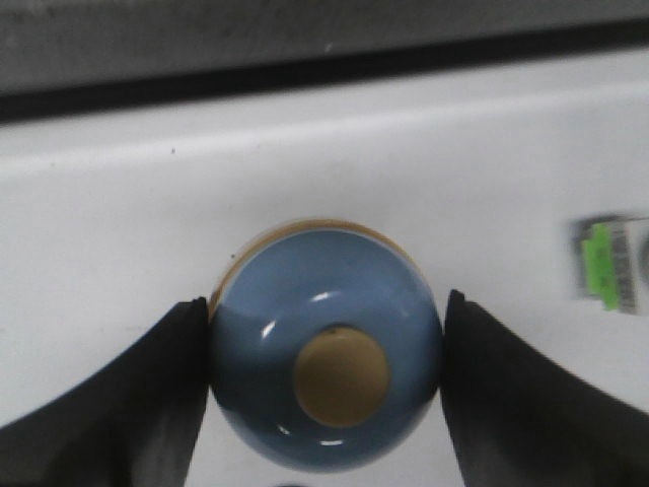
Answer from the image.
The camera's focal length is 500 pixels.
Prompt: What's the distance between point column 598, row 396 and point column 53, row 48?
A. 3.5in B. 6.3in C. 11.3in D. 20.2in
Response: B. 6.3in

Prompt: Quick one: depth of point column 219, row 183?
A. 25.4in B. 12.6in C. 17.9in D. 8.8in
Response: D. 8.8in

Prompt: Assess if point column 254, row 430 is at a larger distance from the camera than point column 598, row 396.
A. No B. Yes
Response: B. Yes

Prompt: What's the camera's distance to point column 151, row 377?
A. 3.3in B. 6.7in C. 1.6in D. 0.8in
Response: A. 3.3in

